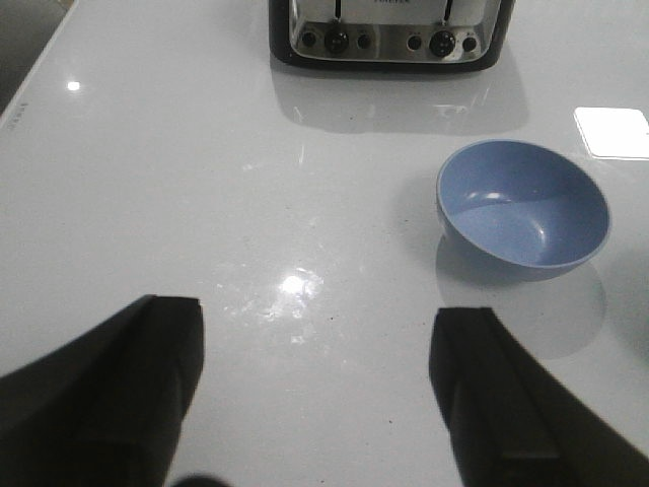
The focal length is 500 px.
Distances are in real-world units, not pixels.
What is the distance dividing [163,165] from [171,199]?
46 mm

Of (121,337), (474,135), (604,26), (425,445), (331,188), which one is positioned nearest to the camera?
(121,337)

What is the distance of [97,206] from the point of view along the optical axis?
0.46 metres

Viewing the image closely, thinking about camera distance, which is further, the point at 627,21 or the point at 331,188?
the point at 627,21

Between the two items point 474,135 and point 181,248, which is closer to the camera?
point 181,248

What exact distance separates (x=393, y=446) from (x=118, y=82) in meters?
0.48

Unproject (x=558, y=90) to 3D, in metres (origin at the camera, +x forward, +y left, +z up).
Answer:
(0.577, -0.268, 0.150)

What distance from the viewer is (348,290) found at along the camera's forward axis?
407 mm

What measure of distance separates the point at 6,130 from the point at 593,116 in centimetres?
62.5

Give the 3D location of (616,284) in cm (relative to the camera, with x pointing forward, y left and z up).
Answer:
(41.7, -24.2, -5.3)

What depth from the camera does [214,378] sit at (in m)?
0.36

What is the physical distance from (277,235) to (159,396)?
1.177 feet

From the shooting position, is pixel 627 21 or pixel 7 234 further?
pixel 627 21

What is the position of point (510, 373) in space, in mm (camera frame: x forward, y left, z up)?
(88, -33, -27)

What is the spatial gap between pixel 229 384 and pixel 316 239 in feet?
0.47

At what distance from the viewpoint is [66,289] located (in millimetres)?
403

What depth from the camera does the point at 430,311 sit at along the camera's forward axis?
1.302ft

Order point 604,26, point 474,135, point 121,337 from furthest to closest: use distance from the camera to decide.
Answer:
point 604,26
point 474,135
point 121,337

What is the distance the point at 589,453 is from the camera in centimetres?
7.0

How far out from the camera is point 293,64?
1.885 ft

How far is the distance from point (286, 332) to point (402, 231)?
0.458 feet

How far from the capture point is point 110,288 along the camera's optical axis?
1.327ft

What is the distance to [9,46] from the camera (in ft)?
2.07
